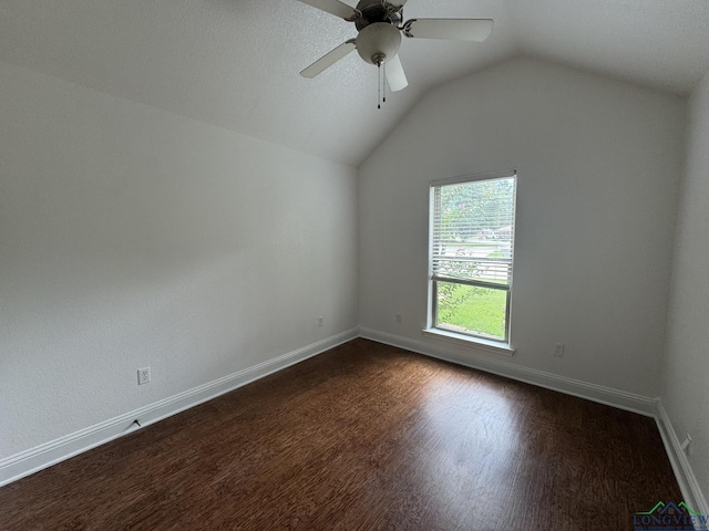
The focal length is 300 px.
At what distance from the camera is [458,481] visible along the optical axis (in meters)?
1.68

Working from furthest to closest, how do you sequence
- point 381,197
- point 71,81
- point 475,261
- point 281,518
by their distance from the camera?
point 381,197
point 475,261
point 71,81
point 281,518

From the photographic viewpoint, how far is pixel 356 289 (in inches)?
160

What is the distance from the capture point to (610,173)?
2316mm

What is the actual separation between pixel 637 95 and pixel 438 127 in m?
1.57

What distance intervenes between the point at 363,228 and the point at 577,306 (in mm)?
2429

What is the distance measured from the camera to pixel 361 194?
392cm

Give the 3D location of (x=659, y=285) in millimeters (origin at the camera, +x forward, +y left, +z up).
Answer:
(2201, -2276, -153)

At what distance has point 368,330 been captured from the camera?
13.3ft

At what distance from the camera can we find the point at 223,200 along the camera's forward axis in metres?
2.59

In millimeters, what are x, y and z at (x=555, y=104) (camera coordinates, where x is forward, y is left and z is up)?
(2504, -1706, 1367)

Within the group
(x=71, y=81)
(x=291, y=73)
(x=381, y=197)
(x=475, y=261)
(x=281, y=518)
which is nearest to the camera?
(x=281, y=518)

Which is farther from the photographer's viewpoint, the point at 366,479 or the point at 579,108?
the point at 579,108

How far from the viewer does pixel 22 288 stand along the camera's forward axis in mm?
1704

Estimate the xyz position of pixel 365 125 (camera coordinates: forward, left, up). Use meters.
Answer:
(3.21, -0.11, 1.52)

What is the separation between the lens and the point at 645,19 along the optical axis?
1.53 metres

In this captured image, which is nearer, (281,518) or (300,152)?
(281,518)

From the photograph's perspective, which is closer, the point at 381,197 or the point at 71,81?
the point at 71,81

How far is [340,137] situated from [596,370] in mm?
3237

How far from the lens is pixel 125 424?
2107 millimetres

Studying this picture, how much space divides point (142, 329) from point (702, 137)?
12.6 feet

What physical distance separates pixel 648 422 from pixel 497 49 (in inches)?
126

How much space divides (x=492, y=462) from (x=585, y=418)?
3.28ft
